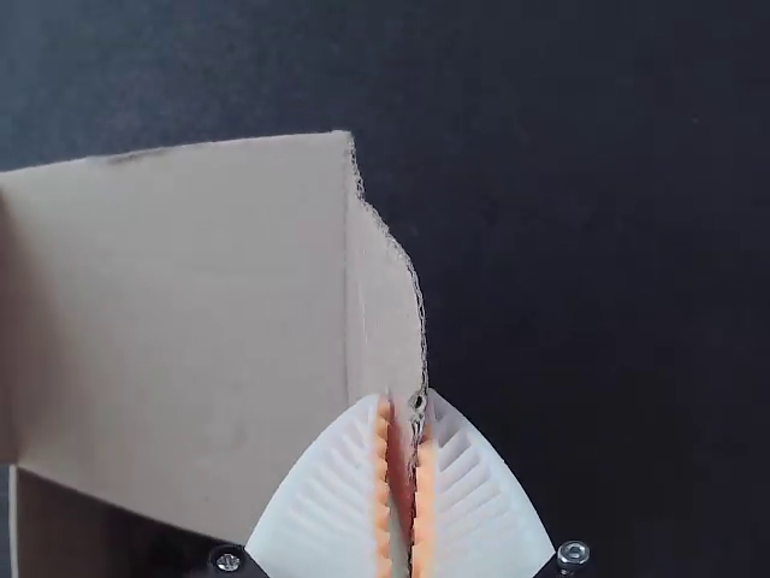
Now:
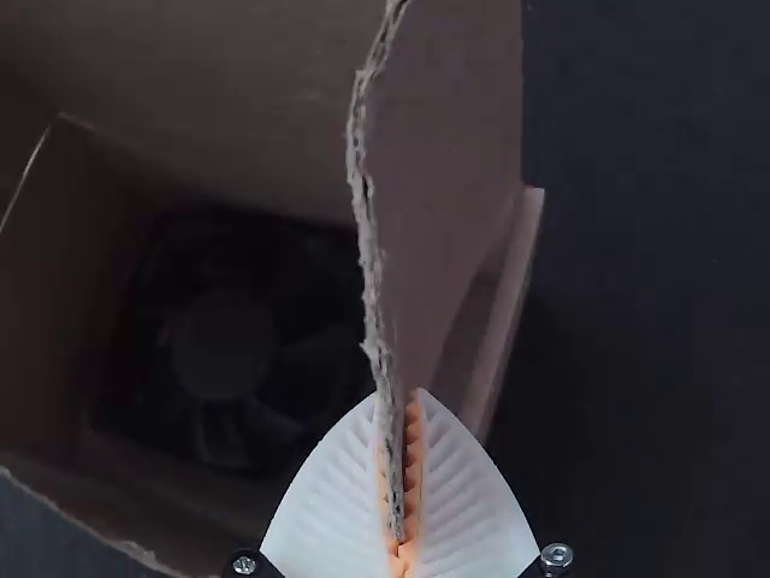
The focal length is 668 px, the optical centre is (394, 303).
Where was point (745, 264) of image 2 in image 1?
[661, 463]
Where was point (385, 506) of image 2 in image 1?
moved
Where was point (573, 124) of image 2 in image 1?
[474, 362]
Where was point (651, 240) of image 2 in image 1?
[561, 463]
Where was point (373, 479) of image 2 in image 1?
moved
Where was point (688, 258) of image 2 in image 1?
[600, 472]
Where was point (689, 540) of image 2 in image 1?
out of view
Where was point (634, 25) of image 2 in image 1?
[529, 230]
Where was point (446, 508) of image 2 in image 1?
moved
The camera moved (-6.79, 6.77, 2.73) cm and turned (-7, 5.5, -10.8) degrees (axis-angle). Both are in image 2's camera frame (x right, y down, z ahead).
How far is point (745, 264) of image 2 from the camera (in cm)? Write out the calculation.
Match in image 1: (661, 463)
Lens distortion: too large to triangulate
Estimated depth ≈ 23.3 cm
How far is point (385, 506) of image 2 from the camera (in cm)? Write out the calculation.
Match in image 1: it moved, so can't triangulate
Estimated depth ≈ 11.4 cm
